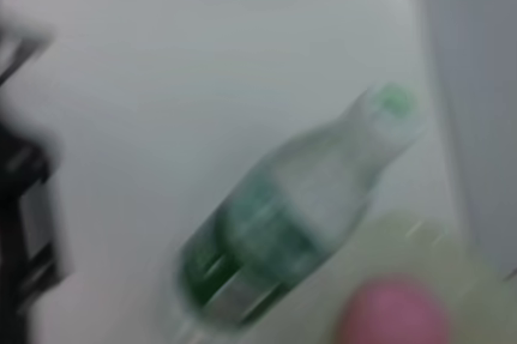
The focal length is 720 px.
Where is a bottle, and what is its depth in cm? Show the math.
Location: (296, 206)
Edges: (249, 171), (328, 257)
Size in pixels = √((328 - 249)² + (257 - 171)²) = 117 px
Physical size ≈ 5.5 cm
Depth = focal length · physical size / size in pixels = 720 · 5.5 / 117 = 33.8 cm
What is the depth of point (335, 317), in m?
0.44
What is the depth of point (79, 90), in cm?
46.2
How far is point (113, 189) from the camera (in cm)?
43.1
